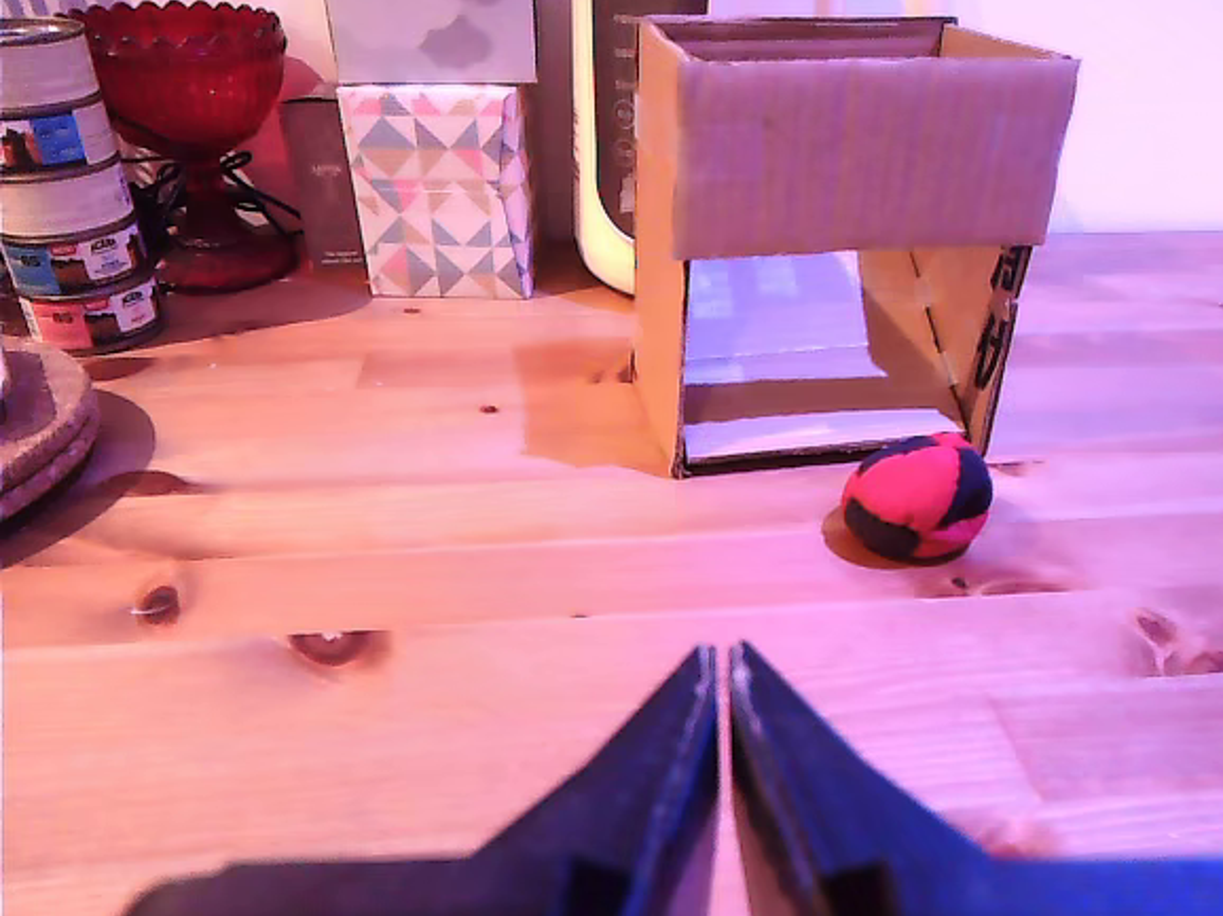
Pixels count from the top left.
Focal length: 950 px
**How wide is the ball, so I know how far to open the claw?
1. 5 cm
2. 9 cm**
1

**camera to the ball distance pls
1. 59 cm
2. 35 cm**
2

